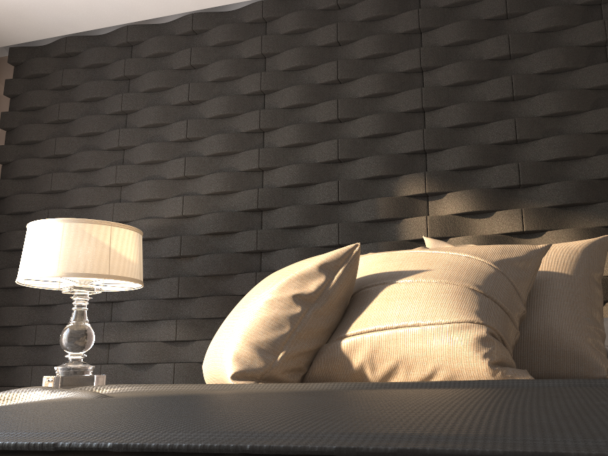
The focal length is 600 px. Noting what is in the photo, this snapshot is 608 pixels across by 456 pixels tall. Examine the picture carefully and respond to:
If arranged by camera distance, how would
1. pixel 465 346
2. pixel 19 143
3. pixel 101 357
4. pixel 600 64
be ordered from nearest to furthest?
pixel 465 346 → pixel 600 64 → pixel 101 357 → pixel 19 143

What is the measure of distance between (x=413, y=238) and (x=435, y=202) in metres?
0.19

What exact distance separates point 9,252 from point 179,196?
3.45 feet

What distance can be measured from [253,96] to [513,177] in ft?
4.41

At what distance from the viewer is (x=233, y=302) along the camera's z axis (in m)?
2.83

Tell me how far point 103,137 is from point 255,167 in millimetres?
937

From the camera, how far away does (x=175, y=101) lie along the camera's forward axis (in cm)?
319

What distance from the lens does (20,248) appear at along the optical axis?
3.35m

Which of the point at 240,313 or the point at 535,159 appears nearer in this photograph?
the point at 240,313

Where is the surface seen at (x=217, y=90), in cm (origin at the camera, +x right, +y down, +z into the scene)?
(-43, -70, 313)

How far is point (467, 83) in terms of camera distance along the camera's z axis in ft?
8.61

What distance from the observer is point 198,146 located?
10.2ft

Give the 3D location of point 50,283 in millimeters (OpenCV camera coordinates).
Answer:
(-1065, 236, 2696)

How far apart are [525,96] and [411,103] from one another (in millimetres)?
503

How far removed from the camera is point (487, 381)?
1085 mm

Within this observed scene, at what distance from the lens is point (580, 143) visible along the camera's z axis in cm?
237

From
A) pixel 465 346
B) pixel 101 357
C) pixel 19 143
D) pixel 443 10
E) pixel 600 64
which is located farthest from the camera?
pixel 19 143

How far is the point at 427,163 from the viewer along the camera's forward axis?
8.67ft

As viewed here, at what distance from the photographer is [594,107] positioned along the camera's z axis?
240 cm

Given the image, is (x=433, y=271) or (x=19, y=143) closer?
(x=433, y=271)

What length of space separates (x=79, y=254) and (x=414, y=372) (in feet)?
4.81

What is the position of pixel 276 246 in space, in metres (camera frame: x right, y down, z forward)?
(-0.12, 0.08, 2.81)

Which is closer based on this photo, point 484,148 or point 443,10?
point 484,148
